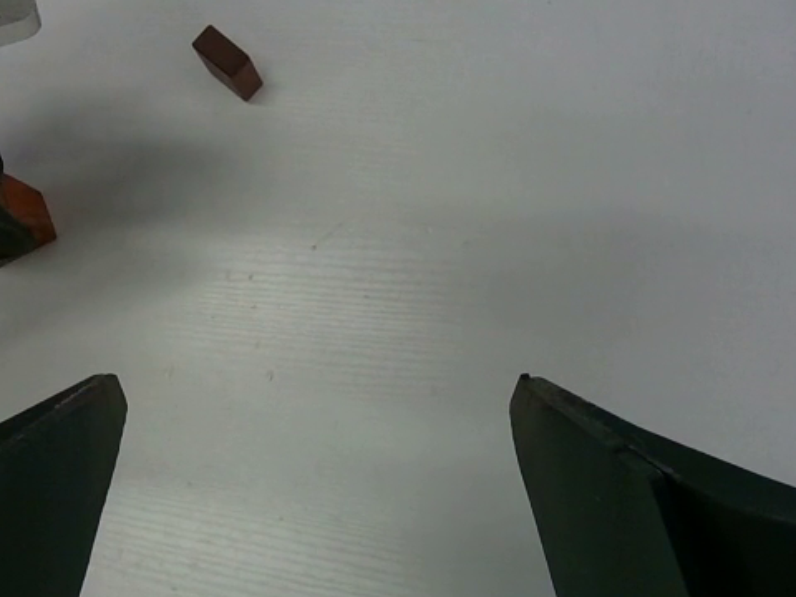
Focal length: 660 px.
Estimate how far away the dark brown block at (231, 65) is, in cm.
31.0
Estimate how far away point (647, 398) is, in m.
0.294
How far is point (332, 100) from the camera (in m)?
0.338
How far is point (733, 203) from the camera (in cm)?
29.9
